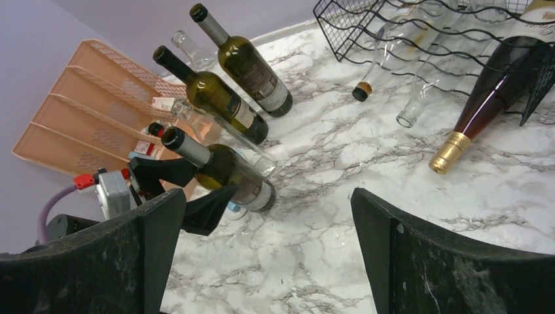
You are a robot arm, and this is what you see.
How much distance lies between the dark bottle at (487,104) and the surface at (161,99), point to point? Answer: 79.9 cm.
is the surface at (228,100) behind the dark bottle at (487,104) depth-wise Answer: Yes.
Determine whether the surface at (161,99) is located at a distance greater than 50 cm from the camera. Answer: Yes.
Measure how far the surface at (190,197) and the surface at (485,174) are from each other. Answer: 60.6 cm.
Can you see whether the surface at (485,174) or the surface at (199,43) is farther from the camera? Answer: The surface at (199,43).
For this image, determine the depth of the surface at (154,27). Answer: 84.2 cm.
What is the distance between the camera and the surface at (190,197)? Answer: 70.4 cm.
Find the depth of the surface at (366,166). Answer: 52.1 cm.
